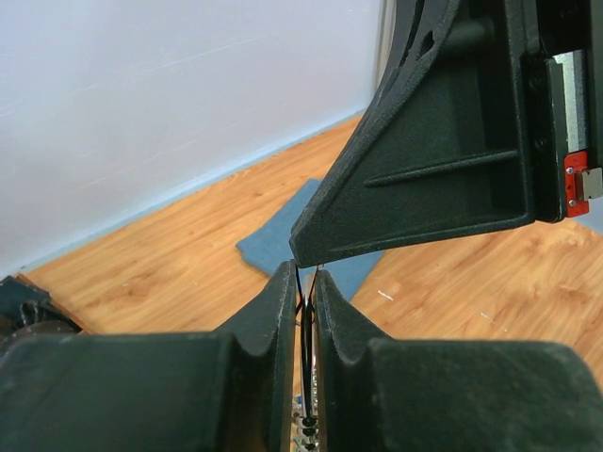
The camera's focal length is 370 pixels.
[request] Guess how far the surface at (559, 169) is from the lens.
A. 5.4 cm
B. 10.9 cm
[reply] B
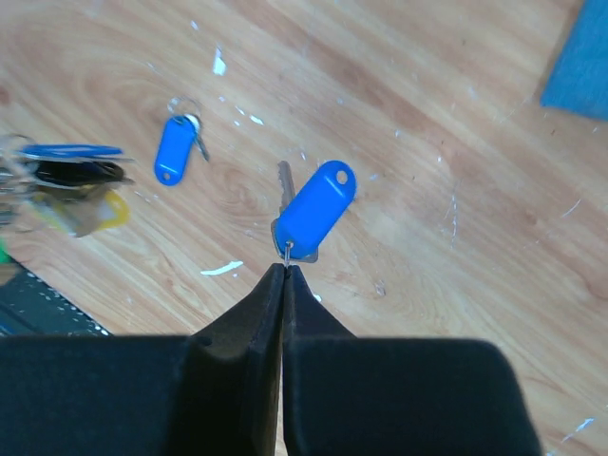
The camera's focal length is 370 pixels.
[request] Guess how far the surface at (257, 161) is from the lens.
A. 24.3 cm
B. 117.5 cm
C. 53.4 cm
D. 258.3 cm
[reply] A
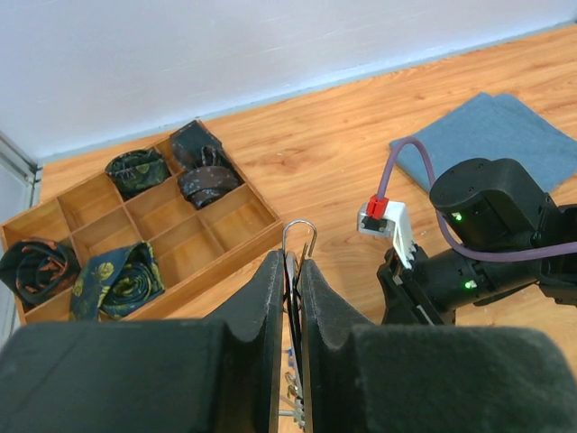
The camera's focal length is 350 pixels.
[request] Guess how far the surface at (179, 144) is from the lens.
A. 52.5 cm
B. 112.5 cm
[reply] A
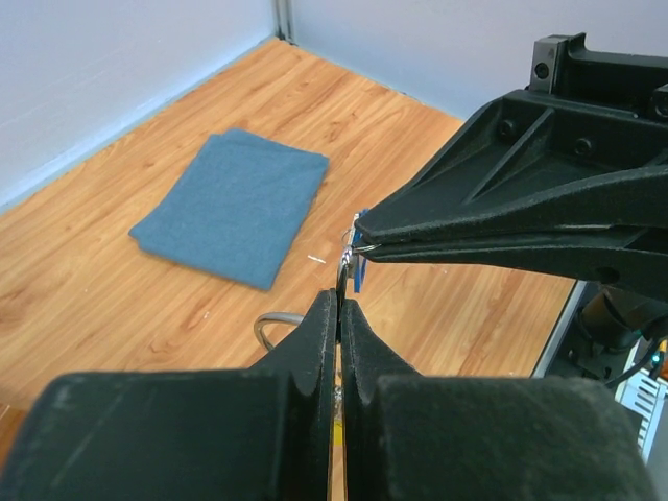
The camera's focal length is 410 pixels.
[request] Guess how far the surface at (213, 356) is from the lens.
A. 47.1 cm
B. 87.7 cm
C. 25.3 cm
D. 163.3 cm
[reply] A
